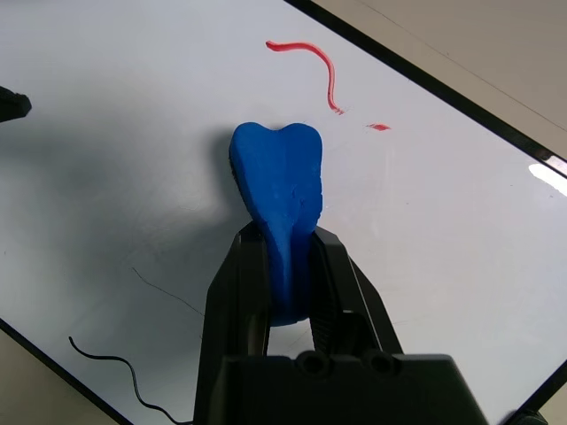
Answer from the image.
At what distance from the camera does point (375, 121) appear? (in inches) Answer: around 7.1 inches
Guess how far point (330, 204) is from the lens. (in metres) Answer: around 0.180 metres
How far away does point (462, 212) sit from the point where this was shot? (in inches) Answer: around 7.0 inches
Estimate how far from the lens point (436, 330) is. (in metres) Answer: around 0.179 metres
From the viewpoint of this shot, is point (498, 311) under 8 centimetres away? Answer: no
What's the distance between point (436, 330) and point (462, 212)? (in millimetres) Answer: around 63 millimetres
